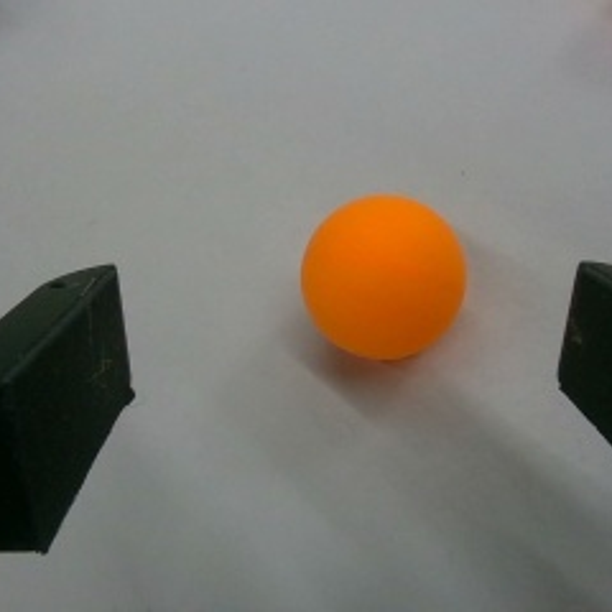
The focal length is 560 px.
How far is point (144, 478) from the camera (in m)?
0.144
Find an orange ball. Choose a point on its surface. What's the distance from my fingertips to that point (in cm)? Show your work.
Where the fingertips would meet: at (348, 348), depth ≈ 11.2 cm
Orange ball: at (383, 261), depth ≈ 12.3 cm
Forward = object depth − fingertip depth = 12.3 − 11.2 = 1.1 cm
Right of the fingertips ≈ 0.9 cm
Down from the fingertips ≈ -1.8 cm
Total distance = √(forward² + right² + down²) = √(1.1² + 0.9² + (-1.8)²) = 2.3 cm
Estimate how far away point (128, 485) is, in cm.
14.4
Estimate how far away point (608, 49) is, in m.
0.185
